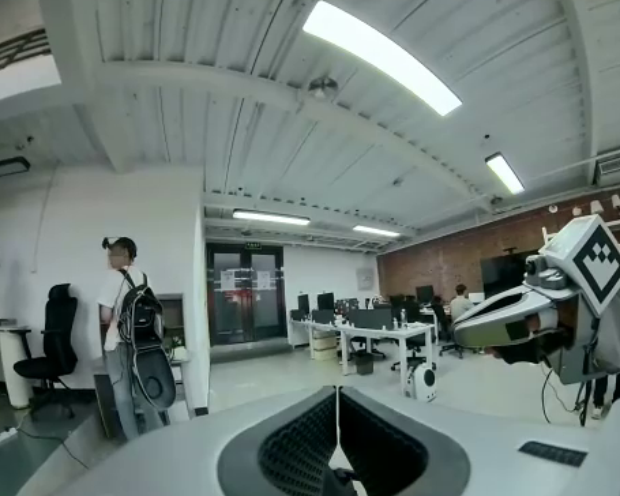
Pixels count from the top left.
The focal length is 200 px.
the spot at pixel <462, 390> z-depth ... 1104 mm
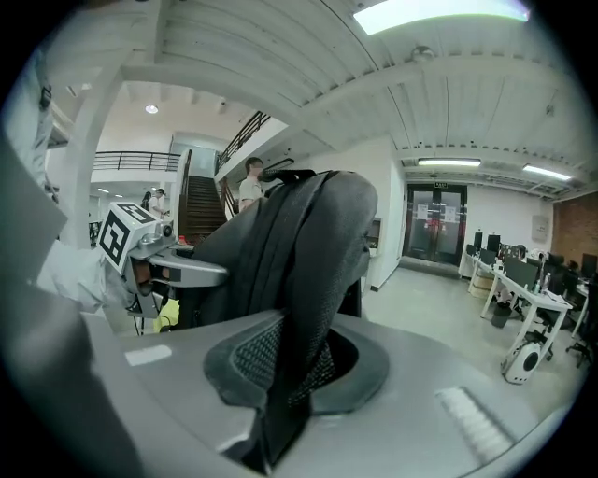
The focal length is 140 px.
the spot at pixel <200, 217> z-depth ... 2434 mm
